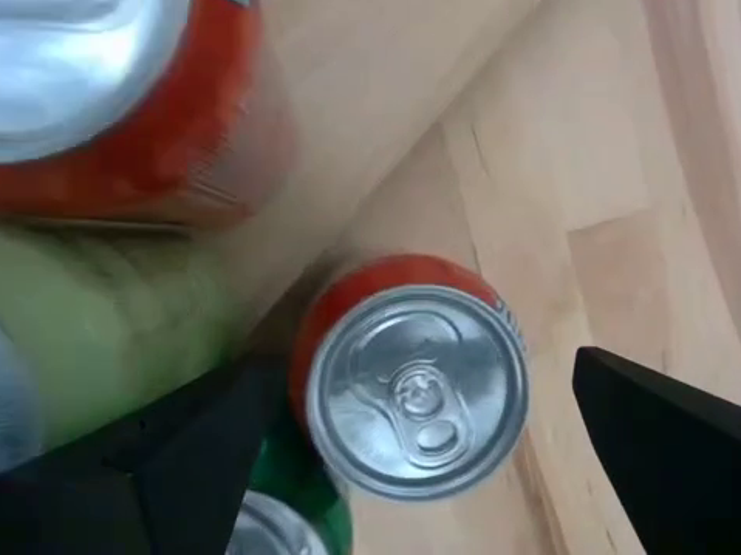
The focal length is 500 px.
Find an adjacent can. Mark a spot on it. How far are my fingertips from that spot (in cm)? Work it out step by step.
Where the fingertips would meet: at (431, 364), depth ≈ 10.9 cm
Adjacent can: at (410, 390), depth ≈ 11.6 cm
Forward = object depth - fingertip depth = 11.6 - 10.9 = 0.7 cm
Right of the fingertips ≈ -0.4 cm
Down from the fingertips ≈ 0.7 cm
Straight-line distance = sqrt(forward^2 + right^2 + down^2) = sqrt(0.7^2 + (-0.4)^2 + 0.7^2) = 1.1 cm
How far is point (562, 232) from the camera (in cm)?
24.5
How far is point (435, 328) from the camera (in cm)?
11.5
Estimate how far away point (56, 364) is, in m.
0.07
